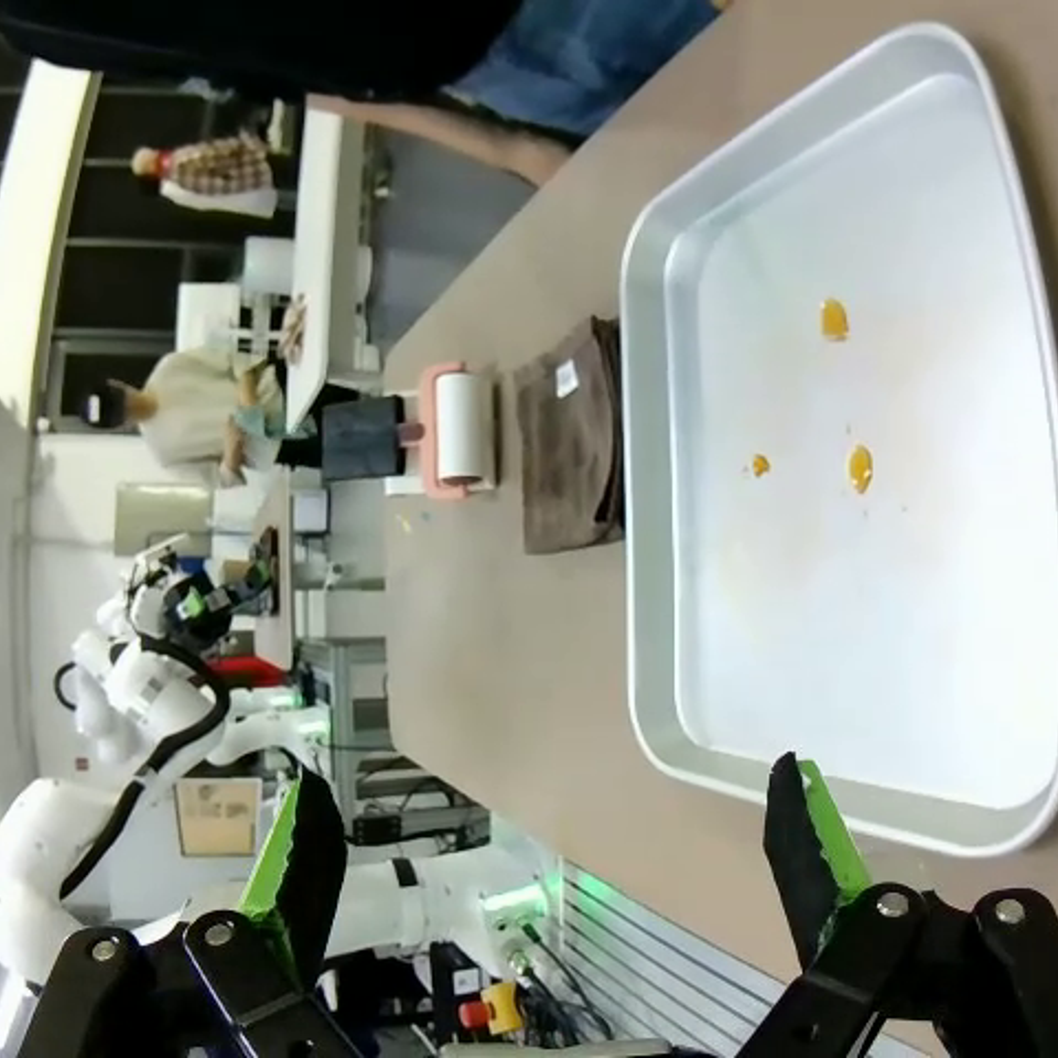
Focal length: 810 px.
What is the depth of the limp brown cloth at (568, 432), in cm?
63.4
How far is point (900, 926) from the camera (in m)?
0.08
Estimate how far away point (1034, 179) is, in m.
0.26
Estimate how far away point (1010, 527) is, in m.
0.28
